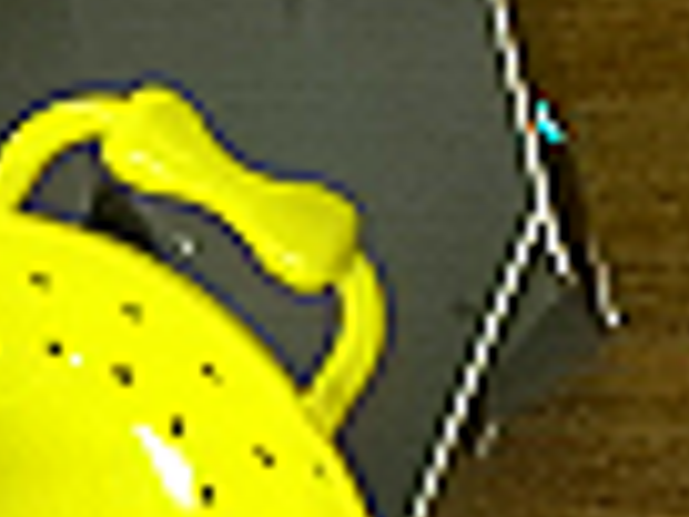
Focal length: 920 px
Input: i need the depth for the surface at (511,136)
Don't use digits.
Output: seventeen inches
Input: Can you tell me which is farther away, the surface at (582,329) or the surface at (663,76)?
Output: the surface at (663,76)
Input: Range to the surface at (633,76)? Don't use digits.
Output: twenty-six inches
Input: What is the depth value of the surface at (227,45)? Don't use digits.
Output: nineteen inches
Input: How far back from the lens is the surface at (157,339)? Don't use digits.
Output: six inches
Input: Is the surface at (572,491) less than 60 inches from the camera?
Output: yes
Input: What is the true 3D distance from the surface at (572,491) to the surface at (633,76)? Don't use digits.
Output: twelve inches
